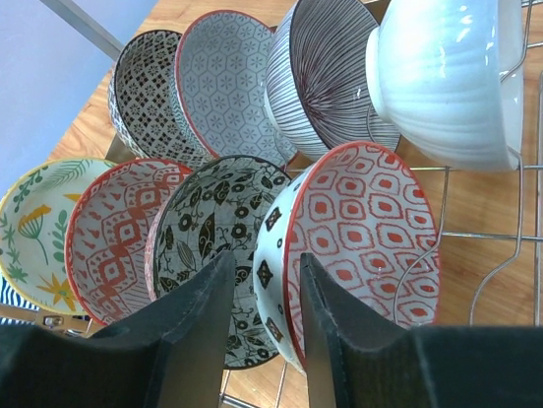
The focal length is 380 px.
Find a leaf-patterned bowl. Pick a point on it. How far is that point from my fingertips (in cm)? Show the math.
Where the fingertips would meet: pixel (265, 262), depth ≈ 14.9 cm
Leaf-patterned bowl: pixel (32, 215), depth ≈ 30.1 cm
Ahead = object depth - fingertip depth = 30.1 - 14.9 = 15.2 cm
Right of the fingertips ≈ -19.2 cm
Down from the fingertips ≈ -1.7 cm
Distance = √(ahead² + right² + down²) = √(15.2² + (-19.2)² + (-1.7)²) = 24.5 cm
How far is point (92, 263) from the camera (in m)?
0.262
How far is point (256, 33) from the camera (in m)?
0.290
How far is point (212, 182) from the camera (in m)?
0.231
